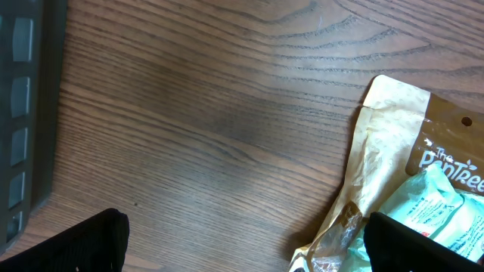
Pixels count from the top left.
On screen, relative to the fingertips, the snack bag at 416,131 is higher.
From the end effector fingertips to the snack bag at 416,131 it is 16.9 cm.
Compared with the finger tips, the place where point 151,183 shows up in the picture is higher.
